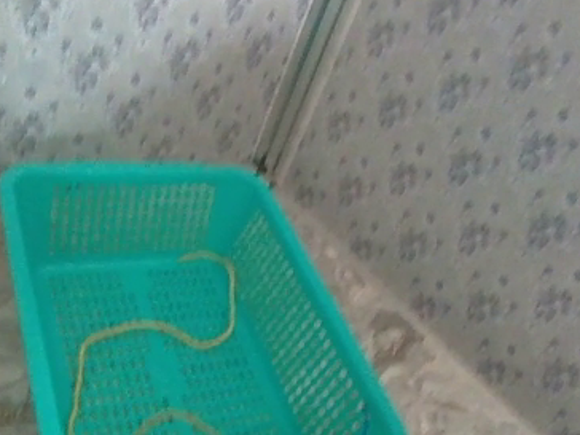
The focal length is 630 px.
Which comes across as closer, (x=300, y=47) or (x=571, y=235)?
(x=571, y=235)

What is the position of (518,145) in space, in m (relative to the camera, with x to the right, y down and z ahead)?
(0.247, -0.077, 0.683)

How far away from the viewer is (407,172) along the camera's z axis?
0.788 m

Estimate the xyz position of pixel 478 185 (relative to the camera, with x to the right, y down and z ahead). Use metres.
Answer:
(0.217, -0.036, 0.727)

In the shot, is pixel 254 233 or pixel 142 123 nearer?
pixel 254 233

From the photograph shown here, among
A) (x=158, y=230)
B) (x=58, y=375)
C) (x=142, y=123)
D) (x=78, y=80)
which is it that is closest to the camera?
(x=58, y=375)

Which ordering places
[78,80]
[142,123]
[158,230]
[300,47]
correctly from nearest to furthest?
[78,80]
[158,230]
[142,123]
[300,47]

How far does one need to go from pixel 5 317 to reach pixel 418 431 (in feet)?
1.347

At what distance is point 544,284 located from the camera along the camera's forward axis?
2.303 ft

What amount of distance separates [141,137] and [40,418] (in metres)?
0.399

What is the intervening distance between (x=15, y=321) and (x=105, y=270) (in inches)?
4.14

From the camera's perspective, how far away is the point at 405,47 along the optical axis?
0.744m

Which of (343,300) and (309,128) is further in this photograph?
(309,128)

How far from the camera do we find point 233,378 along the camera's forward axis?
1.922ft

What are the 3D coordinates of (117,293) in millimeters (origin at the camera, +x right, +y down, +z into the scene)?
(-171, 76, 611)

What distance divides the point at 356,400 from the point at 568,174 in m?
0.339

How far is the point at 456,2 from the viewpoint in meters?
0.691

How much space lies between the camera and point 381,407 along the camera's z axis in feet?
1.609

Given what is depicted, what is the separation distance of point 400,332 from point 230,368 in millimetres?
227

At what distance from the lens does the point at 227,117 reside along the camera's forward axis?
80.8 centimetres

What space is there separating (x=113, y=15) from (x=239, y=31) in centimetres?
17.4

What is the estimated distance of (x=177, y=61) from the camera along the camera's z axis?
0.682 meters

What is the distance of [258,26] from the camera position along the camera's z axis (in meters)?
0.736
